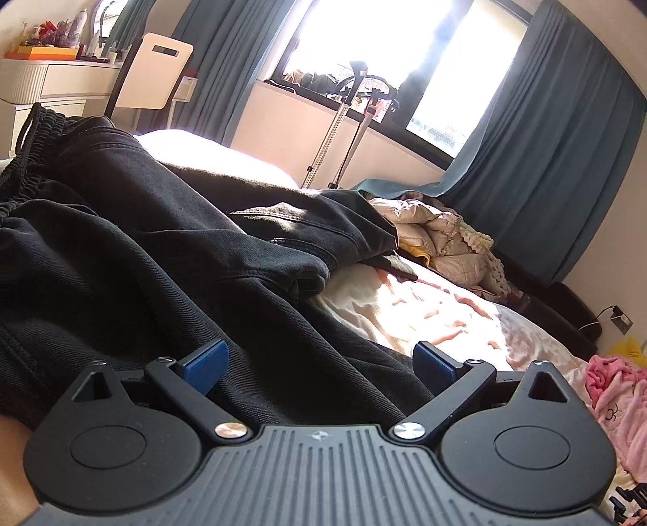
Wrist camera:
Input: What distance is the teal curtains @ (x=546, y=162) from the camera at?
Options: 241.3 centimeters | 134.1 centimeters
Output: 134.1 centimeters
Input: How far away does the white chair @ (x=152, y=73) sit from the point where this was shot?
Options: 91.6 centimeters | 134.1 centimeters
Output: 91.6 centimeters
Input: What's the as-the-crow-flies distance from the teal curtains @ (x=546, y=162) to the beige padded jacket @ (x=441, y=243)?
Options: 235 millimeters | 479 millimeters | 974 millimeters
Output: 974 millimeters
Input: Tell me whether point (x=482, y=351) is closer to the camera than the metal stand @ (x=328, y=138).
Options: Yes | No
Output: Yes
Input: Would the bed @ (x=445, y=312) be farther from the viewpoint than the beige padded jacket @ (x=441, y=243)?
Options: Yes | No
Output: No
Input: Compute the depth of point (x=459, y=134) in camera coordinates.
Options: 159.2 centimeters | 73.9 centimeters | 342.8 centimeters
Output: 159.2 centimeters
